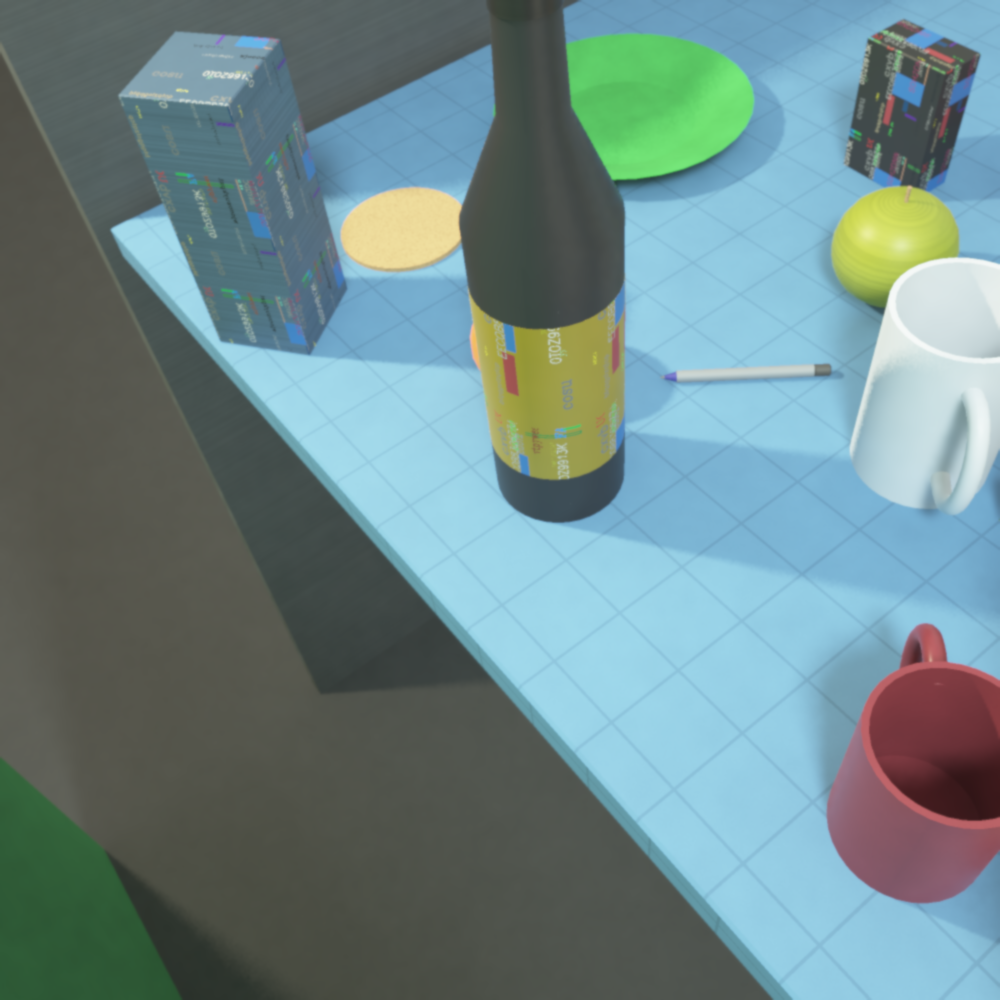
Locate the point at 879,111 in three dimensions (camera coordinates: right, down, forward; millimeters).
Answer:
(263, -269, 722)

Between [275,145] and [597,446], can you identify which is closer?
[597,446]

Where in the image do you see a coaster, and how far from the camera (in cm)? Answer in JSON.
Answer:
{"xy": [402, 230], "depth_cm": 77.0}

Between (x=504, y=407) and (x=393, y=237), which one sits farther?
(x=393, y=237)

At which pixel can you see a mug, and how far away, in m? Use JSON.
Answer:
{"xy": [930, 765], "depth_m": 0.487}

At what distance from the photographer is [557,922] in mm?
1228

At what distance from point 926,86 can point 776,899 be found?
1.708 ft

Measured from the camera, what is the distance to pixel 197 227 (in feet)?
2.089

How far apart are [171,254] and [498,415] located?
370mm

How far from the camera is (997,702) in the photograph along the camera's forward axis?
0.424 m

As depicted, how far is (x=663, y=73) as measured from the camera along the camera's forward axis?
2.816ft

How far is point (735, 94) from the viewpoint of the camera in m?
0.815

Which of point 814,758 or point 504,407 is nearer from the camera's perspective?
point 814,758

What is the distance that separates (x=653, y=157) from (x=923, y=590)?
1.344 ft

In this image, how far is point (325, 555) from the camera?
1260 millimetres

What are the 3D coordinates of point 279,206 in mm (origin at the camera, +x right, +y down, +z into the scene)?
(-133, -176, 627)

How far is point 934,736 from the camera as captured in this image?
0.469 metres

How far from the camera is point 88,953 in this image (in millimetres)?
958

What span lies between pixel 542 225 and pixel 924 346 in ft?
0.654
